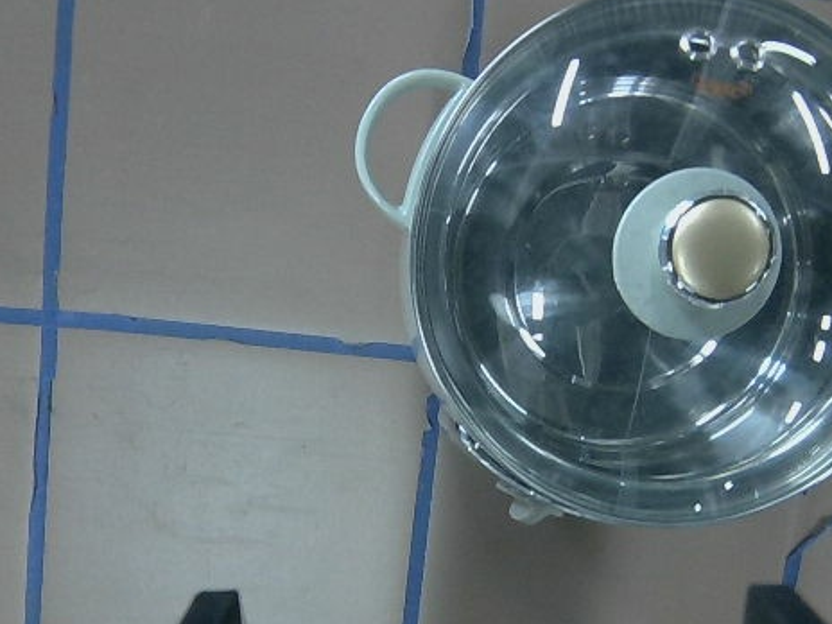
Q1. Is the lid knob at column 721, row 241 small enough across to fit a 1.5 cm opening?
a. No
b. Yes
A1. a

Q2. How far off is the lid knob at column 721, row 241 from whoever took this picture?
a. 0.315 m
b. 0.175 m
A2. a

